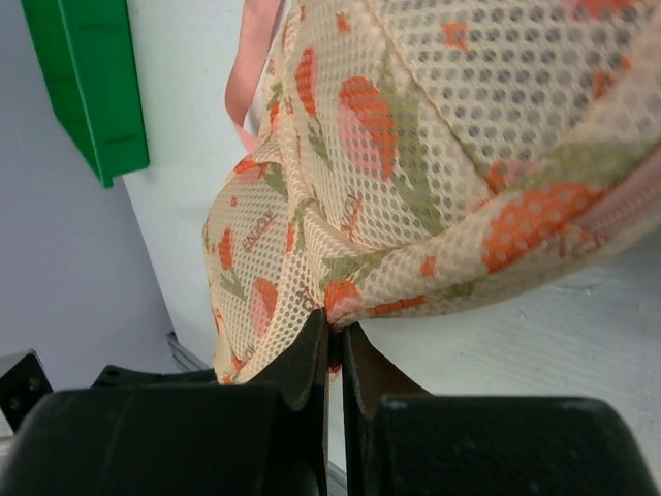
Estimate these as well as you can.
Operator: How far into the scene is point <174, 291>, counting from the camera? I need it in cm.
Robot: 66.2 cm
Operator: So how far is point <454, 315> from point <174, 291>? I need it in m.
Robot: 0.562 m
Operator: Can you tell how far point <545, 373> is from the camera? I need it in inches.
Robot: 7.0 in
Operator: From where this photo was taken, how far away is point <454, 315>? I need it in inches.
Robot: 8.2 in
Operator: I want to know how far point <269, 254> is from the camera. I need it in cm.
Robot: 18.8 cm
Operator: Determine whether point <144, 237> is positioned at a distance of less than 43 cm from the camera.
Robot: no
